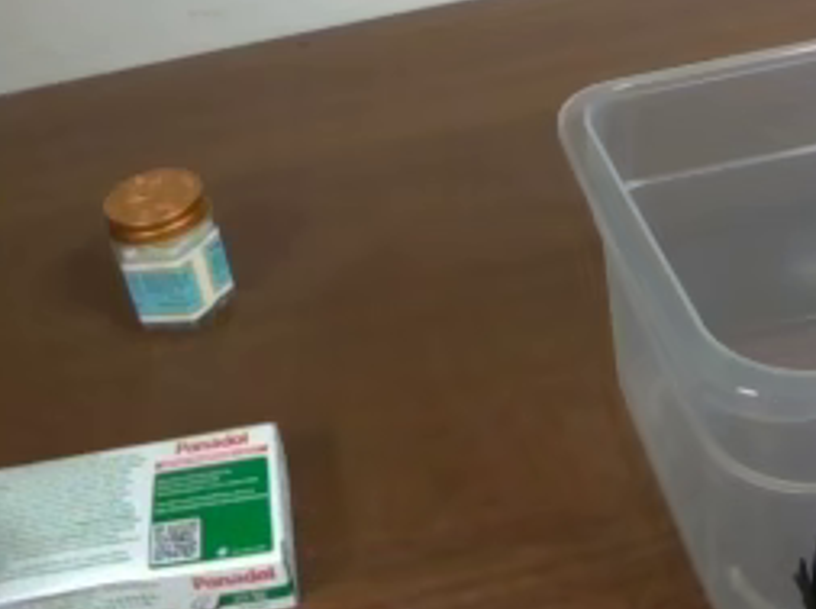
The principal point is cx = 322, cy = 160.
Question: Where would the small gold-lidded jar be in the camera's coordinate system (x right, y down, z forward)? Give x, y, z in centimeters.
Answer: -5.8, 2.2, 38.8

